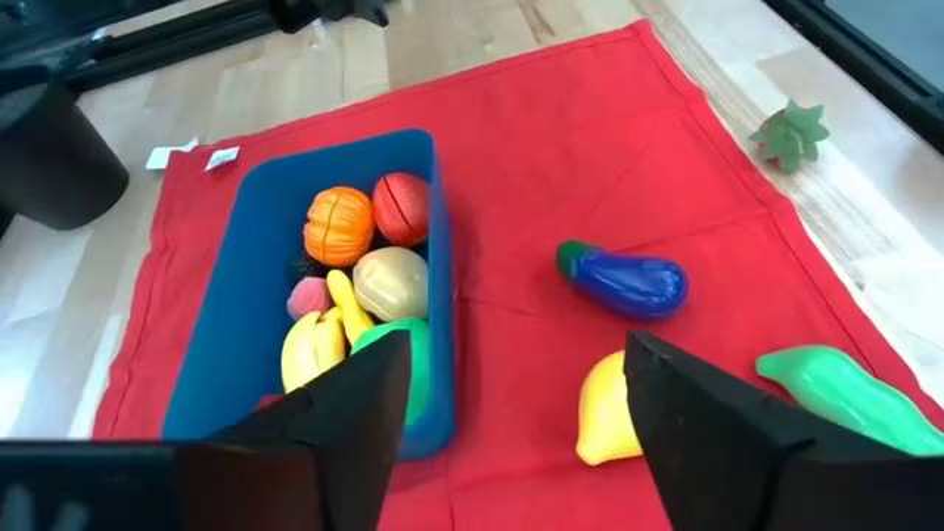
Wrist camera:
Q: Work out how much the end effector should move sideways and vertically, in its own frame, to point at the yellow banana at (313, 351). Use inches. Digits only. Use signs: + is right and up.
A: (-3.8, -2.8)
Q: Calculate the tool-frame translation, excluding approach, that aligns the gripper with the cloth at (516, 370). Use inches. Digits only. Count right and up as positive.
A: (0.4, -3.2)
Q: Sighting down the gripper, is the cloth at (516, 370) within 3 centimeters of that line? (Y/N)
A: N.
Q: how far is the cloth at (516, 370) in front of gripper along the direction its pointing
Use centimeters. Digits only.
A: 12.5
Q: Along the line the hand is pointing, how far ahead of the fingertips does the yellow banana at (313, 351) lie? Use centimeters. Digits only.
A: 12.6
